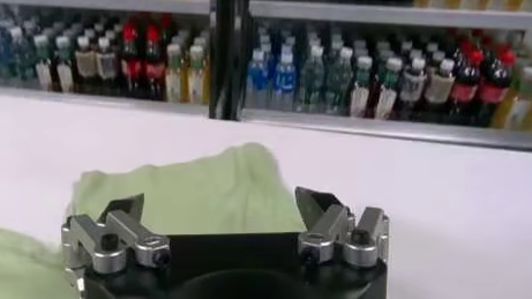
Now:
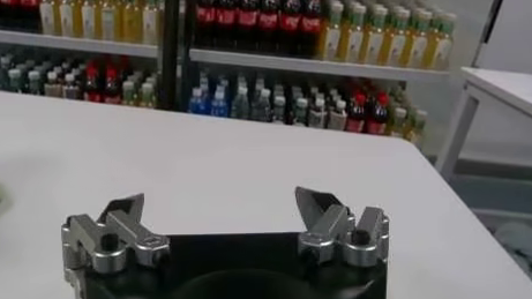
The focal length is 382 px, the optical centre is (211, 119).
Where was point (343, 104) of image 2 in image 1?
[450, 65]
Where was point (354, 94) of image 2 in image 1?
[463, 49]
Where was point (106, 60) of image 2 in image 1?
[146, 19]
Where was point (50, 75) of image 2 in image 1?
[81, 41]
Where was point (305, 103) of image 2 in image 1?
[398, 65]
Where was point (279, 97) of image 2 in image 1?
[364, 58]
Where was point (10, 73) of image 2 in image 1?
[36, 40]
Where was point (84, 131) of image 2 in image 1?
[120, 175]
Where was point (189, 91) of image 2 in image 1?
[249, 55]
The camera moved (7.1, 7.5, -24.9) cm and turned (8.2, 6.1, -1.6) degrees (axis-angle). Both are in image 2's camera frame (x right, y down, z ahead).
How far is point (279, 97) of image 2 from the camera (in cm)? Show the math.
Match in image 1: (364, 58)
Lens distortion: small
Without the rotation = (364, 58) rotated by (-8.2, -6.1, 1.6) degrees = (318, 118)
Parallax in x = 318 - 279 = 39 px
Pixels from centre = 318 - 211 = 107 px
Depth = (focal length * move right - pixels from centre * move ahead) / parallax = (382 * 7.1 - 107 * (-24.9)) / 39 = (2712.2 - (-2664.3)) / 39 = 5376.5 / 39 = 137.9 cm
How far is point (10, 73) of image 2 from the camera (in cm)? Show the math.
Match in image 1: (36, 40)
Lens distortion: small
Without the rotation = (36, 40) rotated by (-8.2, -6.1, 1.6) degrees = (-10, 87)
Parallax in x = -10 - 10 = -20 px
Pixels from centre = -10 - 211 = -221 px
Depth = (focal length * move right - pixels from centre * move ahead) / parallax = (382 * 7.1 - (-221) * (-24.9)) / (-20) = (2712.2 - 5502.9) / (-20) = -2790.7 / (-20) = 139.5 cm
